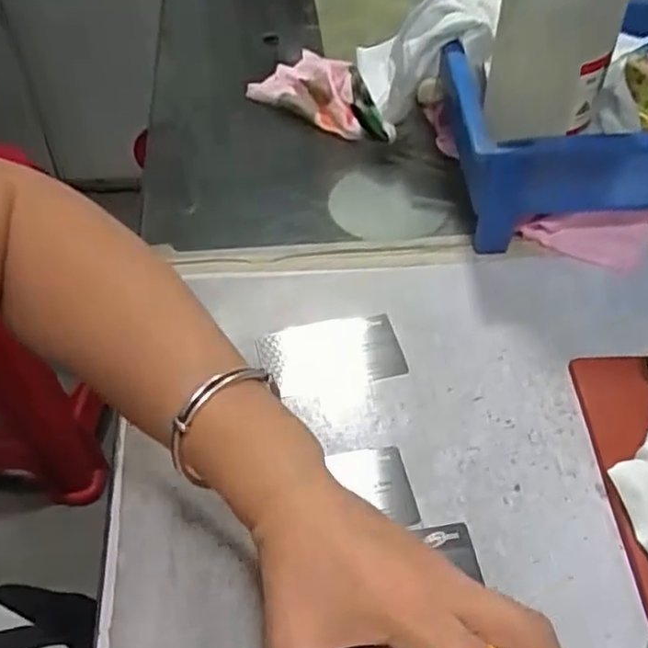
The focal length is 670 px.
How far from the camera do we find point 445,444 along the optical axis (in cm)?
37.9

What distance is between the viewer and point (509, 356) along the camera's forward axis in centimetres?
42.8

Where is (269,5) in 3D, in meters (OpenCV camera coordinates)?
(-0.088, -0.525, 1.237)

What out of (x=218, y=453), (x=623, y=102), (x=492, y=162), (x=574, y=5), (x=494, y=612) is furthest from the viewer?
(x=623, y=102)

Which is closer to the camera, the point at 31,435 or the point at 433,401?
the point at 433,401

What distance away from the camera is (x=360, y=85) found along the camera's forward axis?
1.974 feet

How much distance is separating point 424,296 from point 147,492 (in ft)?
0.73

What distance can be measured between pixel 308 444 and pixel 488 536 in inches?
4.92

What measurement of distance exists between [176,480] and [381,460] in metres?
0.12

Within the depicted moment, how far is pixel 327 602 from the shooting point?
0.23m

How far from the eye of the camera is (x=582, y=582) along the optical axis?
1.059ft

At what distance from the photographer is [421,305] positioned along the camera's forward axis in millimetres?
460

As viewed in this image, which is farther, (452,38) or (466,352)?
(452,38)

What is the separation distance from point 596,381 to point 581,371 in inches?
0.45

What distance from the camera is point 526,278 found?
47.1 cm

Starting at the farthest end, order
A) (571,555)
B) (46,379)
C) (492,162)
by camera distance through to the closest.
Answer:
(46,379), (492,162), (571,555)

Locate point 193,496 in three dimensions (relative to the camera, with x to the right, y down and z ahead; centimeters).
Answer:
(-7.0, 9.3, 35.4)

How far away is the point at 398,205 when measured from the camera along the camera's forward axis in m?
0.56

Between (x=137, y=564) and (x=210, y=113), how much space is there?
4.212 ft

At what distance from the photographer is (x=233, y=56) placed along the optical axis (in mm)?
1398

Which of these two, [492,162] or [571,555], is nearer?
[571,555]

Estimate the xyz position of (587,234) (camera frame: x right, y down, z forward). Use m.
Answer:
(0.193, -0.062, 0.499)

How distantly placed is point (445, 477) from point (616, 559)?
9.8 centimetres
